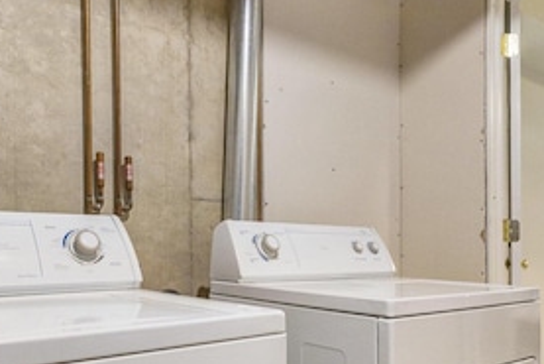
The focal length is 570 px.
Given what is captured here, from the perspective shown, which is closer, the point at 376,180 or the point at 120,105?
the point at 120,105

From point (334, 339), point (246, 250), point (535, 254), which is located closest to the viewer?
point (334, 339)

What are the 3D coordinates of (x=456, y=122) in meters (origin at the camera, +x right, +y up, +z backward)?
(0.75, 0.23, -2.37)

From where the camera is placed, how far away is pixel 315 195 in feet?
7.37

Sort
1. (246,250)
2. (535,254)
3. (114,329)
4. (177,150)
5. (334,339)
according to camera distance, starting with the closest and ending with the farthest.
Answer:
(114,329) → (334,339) → (246,250) → (177,150) → (535,254)

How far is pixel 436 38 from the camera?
2.47m

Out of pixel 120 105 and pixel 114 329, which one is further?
pixel 120 105

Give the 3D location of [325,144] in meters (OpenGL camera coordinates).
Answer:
(0.21, 0.14, -2.30)

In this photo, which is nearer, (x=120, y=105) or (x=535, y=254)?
(x=120, y=105)

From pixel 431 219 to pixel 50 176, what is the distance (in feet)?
5.07

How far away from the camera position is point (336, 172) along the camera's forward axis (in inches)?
91.9

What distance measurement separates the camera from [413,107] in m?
2.54

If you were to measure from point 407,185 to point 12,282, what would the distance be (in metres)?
1.77

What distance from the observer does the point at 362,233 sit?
2011 millimetres

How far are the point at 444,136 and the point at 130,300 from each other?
1635 mm

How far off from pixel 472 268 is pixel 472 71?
774 mm

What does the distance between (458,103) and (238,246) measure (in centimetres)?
125

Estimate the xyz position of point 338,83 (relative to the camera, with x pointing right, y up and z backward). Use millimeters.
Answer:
(269, 387, -2377)

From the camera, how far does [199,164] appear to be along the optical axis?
194cm

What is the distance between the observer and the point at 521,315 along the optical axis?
59.5 inches

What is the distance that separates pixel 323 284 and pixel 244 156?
21.1 inches

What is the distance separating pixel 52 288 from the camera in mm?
1260

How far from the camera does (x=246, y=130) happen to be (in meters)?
1.95
